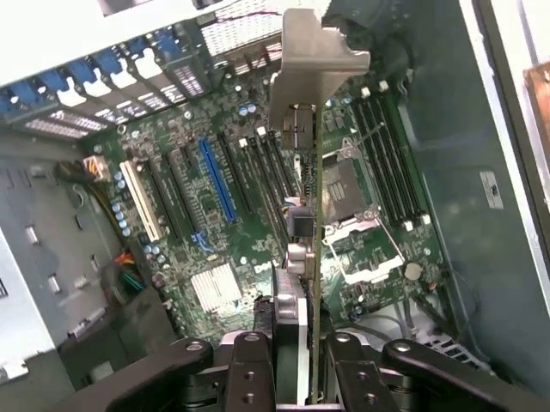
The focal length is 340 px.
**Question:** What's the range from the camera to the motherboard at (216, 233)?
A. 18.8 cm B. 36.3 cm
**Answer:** B. 36.3 cm

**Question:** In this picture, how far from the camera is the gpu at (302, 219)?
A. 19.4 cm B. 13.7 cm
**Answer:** B. 13.7 cm

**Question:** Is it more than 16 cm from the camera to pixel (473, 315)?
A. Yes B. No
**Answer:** A. Yes

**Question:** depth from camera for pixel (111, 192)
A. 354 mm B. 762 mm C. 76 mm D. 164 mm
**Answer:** A. 354 mm

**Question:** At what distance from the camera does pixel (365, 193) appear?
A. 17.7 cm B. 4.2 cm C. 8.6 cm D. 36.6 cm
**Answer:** D. 36.6 cm

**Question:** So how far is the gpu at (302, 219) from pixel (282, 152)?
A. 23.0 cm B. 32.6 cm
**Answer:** A. 23.0 cm

